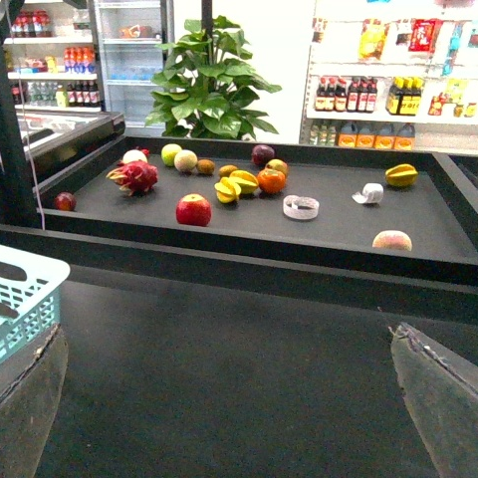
Query: If I'm looking through this camera, how far away is the yellow starfruit located at (232, 187) (millimetres)? A rough figure will do. Leave out the unit.
Result: 1169
Query: Edge to edge, how wide is the white tape roll located at (301, 207) (millimetres)? A rough figure will do. Leave out the unit.
Result: 94
Query: Give me the depth of the peachy fruit located at (392, 240). Use millimetres. A rough figure will do. Leave out the unit.
Result: 884
Query: Given the red apple located at (194, 209) and the mango located at (400, 174), return the one farther from the camera.
Result: mango
Query: Which is the more faraway one, the dragon fruit located at (133, 176) or the raised black shelf located at (338, 233)?
Result: dragon fruit
